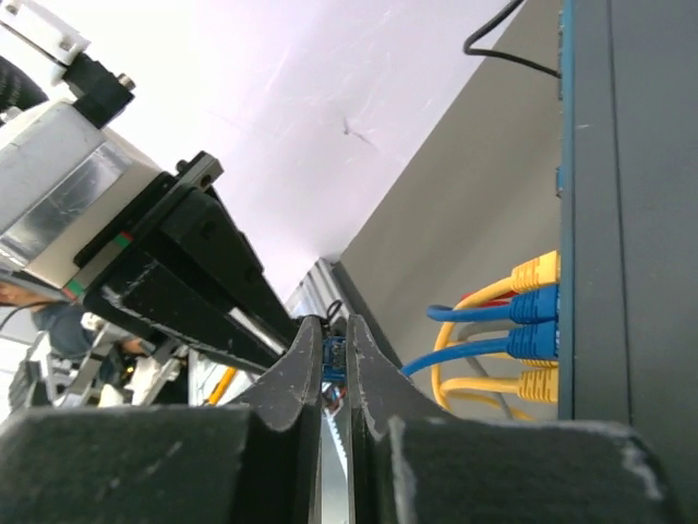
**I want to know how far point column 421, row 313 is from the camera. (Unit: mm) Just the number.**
634

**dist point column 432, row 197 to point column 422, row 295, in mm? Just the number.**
183

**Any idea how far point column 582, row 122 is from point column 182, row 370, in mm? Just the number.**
1530

